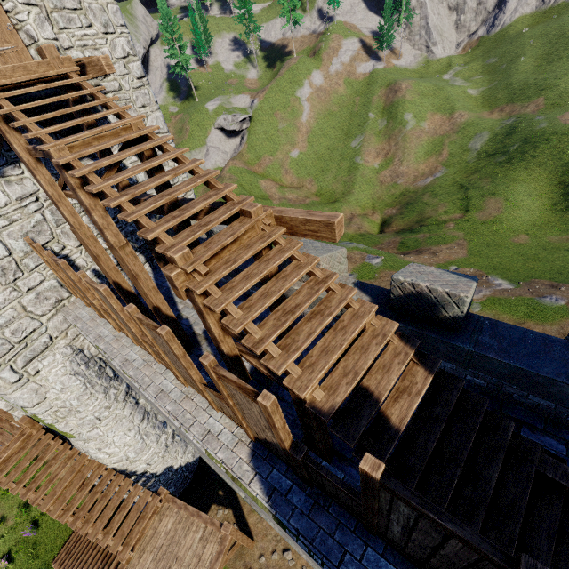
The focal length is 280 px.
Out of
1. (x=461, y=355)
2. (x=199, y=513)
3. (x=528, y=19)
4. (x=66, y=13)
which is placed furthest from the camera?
(x=528, y=19)

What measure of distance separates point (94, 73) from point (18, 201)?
3.88 m

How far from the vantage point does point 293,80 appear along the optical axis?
56875 mm

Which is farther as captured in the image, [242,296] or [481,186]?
[481,186]

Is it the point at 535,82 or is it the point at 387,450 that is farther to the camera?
the point at 535,82

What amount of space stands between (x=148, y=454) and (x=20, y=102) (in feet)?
39.5

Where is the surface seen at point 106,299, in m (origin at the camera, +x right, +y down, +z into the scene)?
(-3.26, 0.27, 5.20)

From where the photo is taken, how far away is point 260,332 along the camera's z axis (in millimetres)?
3816

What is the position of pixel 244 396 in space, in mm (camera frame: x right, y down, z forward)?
(-470, 1308, 3309)

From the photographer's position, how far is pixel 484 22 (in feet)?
190

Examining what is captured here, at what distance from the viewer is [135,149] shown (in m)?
4.74

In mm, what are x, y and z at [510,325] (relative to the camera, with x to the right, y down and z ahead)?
(4275, 781, 5375)

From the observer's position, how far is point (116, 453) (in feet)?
34.2

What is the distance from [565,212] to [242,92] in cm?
5875

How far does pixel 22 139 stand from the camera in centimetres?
555

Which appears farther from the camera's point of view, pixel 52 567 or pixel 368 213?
pixel 368 213

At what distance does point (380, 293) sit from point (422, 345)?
1440 millimetres

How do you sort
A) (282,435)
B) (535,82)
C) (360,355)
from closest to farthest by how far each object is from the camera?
(282,435) → (360,355) → (535,82)

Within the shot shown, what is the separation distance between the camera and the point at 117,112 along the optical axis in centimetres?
526

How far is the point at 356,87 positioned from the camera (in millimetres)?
57031

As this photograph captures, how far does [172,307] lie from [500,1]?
8632cm

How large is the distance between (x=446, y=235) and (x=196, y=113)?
5074 cm

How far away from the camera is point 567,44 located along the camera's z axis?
149 ft
